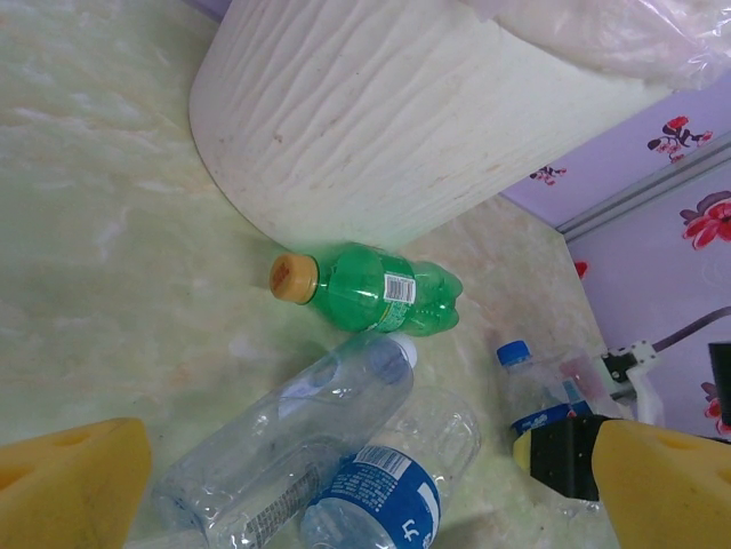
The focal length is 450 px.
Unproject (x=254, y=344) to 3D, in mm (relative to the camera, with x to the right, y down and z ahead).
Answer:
(-70, 44, 281)

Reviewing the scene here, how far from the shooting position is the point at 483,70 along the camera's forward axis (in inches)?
7.96

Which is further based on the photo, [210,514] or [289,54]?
[289,54]

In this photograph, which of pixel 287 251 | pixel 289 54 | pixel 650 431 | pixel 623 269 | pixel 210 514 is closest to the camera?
pixel 650 431

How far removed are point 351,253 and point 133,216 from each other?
136 mm

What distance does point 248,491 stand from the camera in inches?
7.43

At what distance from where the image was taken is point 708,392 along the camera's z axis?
0.650m

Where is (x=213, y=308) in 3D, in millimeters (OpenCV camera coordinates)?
(-93, 21, 274)

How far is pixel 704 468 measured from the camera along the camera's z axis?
6.8cm

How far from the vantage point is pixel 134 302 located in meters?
0.242

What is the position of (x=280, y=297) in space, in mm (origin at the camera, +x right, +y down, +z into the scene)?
(-53, 15, 279)

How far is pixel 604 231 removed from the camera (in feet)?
2.686

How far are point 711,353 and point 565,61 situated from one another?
0.260 metres

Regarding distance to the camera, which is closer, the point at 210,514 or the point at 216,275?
the point at 210,514

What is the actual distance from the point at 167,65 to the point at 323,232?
17.9 cm

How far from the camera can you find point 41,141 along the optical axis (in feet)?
0.809

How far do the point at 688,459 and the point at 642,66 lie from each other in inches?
7.20

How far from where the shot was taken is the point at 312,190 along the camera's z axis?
11.17 inches

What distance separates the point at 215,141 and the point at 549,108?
210mm

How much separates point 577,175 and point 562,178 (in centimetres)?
2.4

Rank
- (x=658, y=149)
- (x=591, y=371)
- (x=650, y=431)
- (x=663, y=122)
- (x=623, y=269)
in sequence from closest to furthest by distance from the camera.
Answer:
1. (x=650, y=431)
2. (x=591, y=371)
3. (x=663, y=122)
4. (x=658, y=149)
5. (x=623, y=269)

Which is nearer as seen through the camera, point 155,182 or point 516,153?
point 516,153

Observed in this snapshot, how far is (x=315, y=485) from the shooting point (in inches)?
8.47
